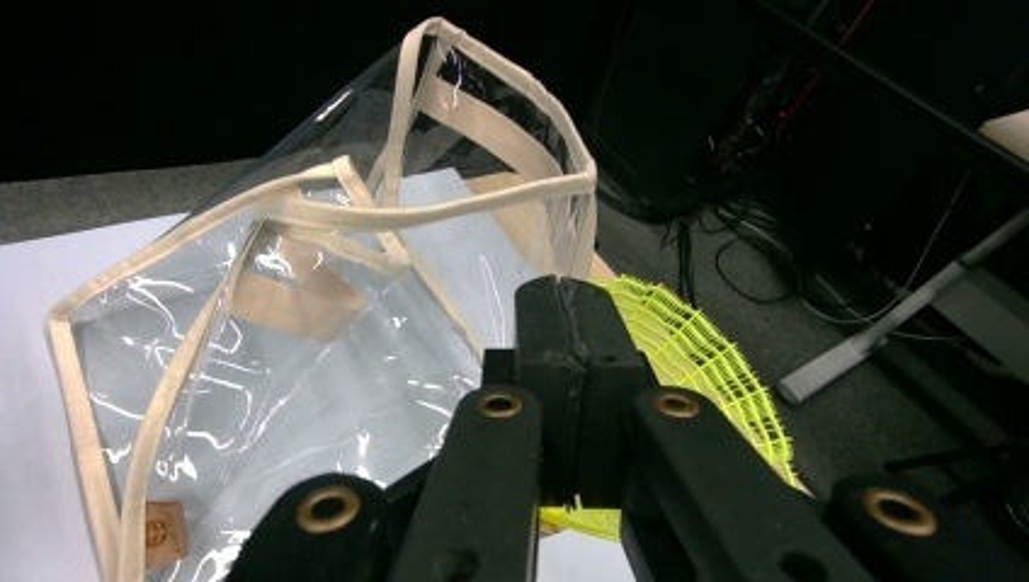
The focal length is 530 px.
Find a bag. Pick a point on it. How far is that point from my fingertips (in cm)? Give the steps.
Where the fingertips would meet: at (555, 321), depth ≈ 11.2 cm
Bag: at (270, 345), depth ≈ 35.9 cm
Forward = object depth − fingertip depth = 35.9 − 11.2 = 24.7 cm
Right of the fingertips ≈ -17.5 cm
Down from the fingertips ≈ 3.1 cm
Distance = √(forward² + right² + down²) = √(24.7² + (-17.5)² + 3.1²) = 30.4 cm
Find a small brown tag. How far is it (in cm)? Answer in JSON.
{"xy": [166, 515], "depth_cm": 25.9}
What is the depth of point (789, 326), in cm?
150.1
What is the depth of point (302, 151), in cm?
34.1
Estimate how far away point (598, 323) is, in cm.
10.1
